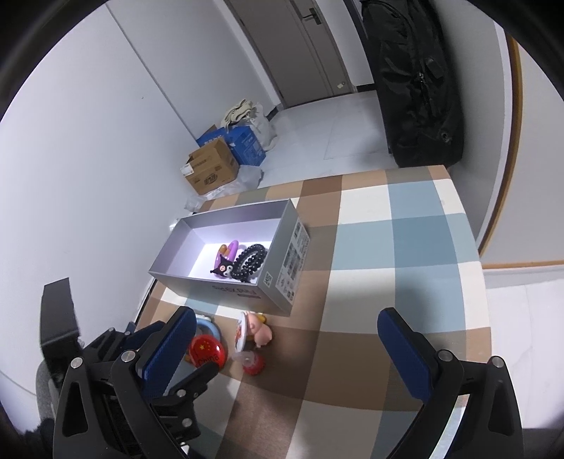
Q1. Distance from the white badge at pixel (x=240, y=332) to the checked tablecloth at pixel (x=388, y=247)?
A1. 16.1 cm

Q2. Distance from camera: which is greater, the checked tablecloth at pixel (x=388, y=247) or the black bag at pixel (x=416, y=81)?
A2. The black bag

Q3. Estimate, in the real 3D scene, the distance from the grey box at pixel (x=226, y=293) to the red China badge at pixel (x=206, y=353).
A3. 6.9 cm

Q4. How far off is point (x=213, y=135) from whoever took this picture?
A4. 117.1 cm

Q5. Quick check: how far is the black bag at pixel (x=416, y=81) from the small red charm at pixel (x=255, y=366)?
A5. 45.8 cm

